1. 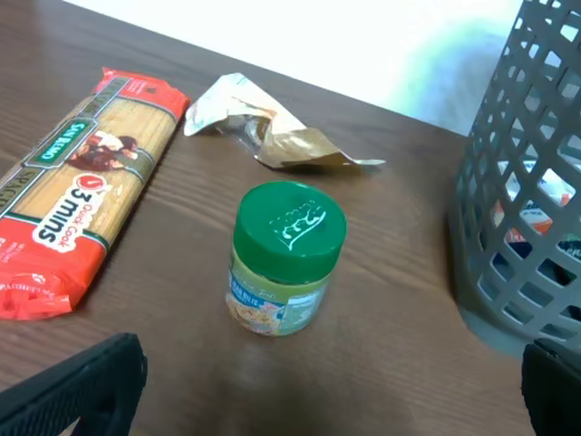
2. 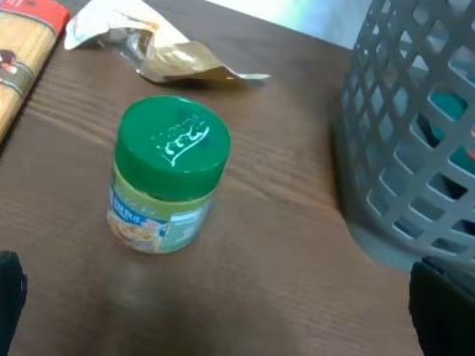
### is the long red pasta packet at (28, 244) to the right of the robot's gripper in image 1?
No.

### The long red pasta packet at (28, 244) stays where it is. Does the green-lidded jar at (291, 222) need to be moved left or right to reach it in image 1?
left

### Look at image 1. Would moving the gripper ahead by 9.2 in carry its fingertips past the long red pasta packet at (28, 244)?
Yes.

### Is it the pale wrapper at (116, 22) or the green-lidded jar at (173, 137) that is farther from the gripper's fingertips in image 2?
pale wrapper

